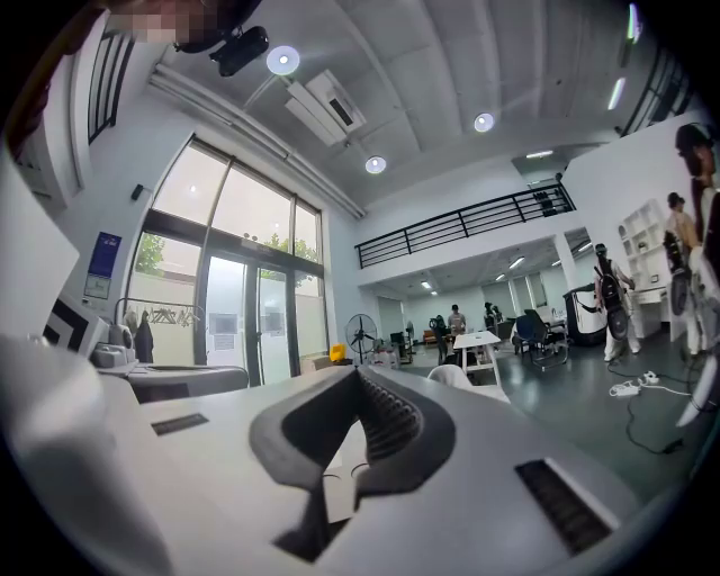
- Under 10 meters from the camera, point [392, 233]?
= Yes.
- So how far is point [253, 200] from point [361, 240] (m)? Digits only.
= 3.18
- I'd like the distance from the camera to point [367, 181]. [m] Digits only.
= 5.12
